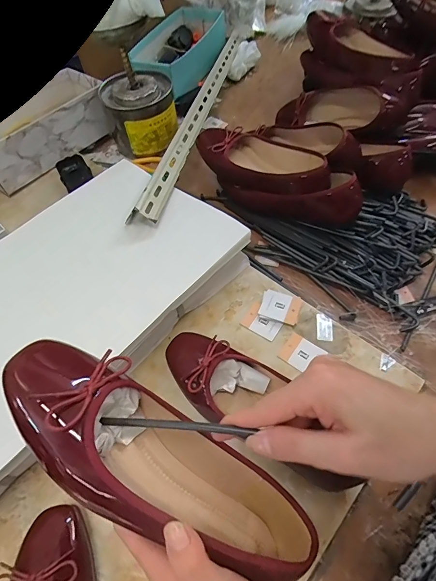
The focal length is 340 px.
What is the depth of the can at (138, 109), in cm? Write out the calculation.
Endpoints: (121, 47), (159, 154)
Physical span: about 22.2 cm
Apparent span = sqrt((159 - 121)^2 + (154 - 47)^2) = 114 px
Distance from the camera = focal length * physical span / apparent span = 340 * 22.2 / 114 = 66.2 cm
